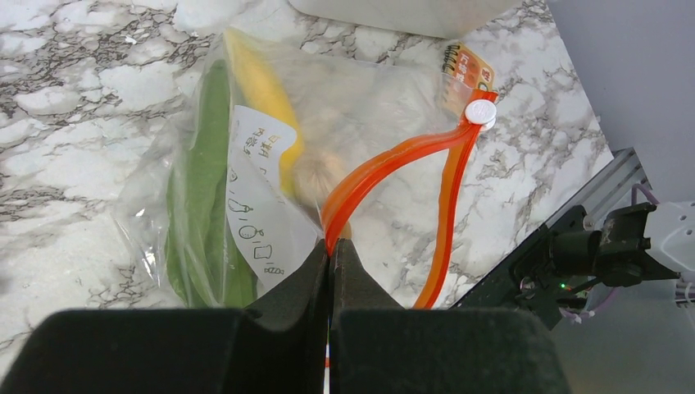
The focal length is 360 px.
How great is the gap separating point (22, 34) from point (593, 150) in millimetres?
764

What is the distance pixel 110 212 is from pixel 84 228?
0.84 inches

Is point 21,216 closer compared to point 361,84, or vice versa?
point 21,216

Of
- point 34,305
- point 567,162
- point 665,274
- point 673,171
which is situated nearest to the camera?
point 34,305

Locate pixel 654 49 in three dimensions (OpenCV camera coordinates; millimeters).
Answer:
(490, -244, 567)

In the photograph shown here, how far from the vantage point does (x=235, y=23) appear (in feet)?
1.176

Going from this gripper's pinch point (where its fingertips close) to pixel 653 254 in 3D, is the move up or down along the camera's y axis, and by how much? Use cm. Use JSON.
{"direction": "down", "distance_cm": 3.9}

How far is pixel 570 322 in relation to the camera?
52.1 cm

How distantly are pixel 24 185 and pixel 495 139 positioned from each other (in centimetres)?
52.0

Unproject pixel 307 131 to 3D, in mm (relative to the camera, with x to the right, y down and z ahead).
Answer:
(-46, -74, 378)

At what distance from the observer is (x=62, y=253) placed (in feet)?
0.892

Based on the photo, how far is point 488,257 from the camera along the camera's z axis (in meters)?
0.471

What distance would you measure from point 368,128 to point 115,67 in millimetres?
251

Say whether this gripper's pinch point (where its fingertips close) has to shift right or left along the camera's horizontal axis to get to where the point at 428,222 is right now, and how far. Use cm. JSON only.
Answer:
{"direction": "right", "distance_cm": 10.1}

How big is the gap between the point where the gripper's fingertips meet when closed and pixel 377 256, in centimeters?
25.3

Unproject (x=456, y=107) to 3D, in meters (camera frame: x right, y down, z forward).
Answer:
(0.139, -0.123, 0.466)

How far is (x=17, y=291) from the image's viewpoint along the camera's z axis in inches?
10.15

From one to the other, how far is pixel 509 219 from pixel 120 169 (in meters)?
0.466

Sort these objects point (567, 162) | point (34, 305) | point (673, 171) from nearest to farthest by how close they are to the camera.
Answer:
point (34, 305)
point (567, 162)
point (673, 171)

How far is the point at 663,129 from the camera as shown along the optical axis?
1.995 feet

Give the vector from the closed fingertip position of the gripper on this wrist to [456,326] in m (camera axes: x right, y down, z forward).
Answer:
(0.017, -0.007, -0.116)

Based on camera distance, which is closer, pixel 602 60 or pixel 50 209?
pixel 50 209

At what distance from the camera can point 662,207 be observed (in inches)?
15.34

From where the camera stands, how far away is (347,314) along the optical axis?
0.035 metres

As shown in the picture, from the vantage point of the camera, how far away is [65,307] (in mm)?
269

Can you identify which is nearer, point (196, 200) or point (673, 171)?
point (196, 200)

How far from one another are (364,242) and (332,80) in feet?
0.605
